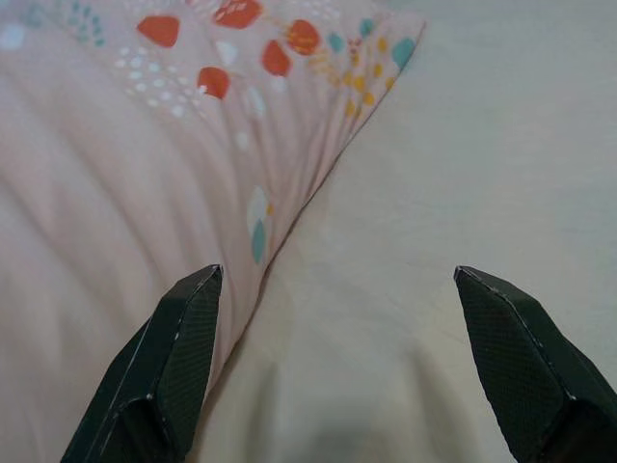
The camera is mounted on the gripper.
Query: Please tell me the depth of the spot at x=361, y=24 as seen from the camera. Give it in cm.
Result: About 41.7 cm from the camera.
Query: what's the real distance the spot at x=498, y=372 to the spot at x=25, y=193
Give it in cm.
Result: They're about 20.9 cm apart.
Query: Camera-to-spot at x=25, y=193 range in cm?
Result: About 18.6 cm.
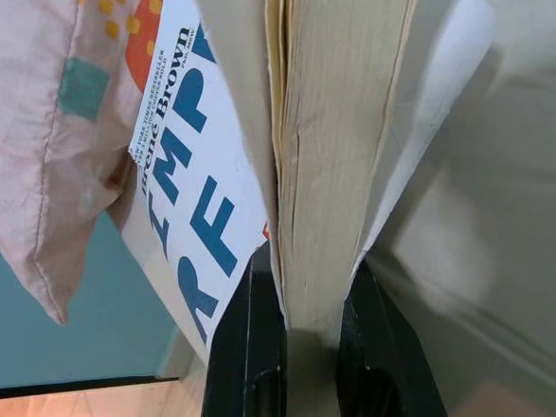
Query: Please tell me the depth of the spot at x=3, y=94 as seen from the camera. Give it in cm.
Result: About 27.1 cm from the camera.
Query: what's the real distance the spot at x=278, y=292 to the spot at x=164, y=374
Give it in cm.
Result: They're about 102.2 cm apart.
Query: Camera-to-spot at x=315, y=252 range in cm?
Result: About 7.0 cm.
